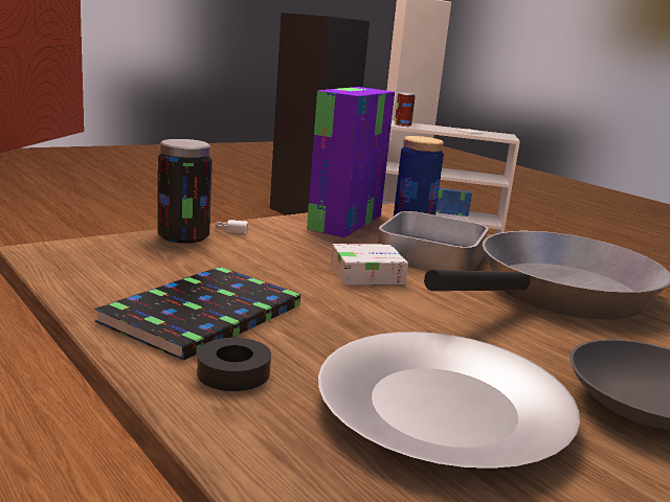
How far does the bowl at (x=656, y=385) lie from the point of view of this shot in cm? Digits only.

62.4

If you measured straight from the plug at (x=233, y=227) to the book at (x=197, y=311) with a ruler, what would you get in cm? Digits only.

30.7

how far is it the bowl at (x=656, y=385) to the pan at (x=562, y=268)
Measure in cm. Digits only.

34.0

